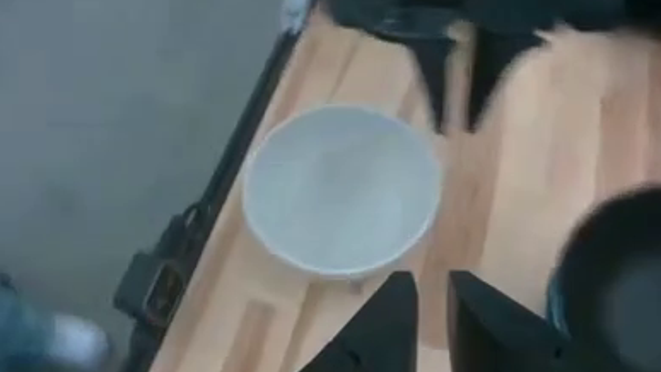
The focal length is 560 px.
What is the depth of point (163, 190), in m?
1.405
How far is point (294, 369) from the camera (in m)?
0.426
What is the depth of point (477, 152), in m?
0.521
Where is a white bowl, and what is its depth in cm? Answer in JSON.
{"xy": [342, 193], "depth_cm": 49.3}
